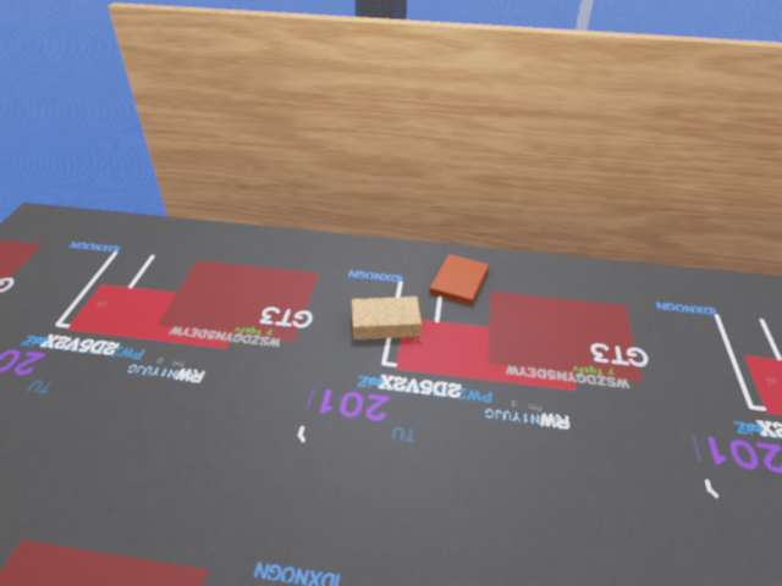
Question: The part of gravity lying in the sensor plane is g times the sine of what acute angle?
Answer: approximately 49 degrees

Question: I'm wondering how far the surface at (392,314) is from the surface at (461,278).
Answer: approximately 0.108 metres

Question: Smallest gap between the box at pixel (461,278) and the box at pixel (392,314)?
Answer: approximately 0.031 metres

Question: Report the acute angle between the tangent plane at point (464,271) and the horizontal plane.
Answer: approximately 0 degrees

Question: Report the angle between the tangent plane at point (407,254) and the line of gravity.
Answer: approximately 90 degrees

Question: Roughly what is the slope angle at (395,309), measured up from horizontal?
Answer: approximately 0 degrees

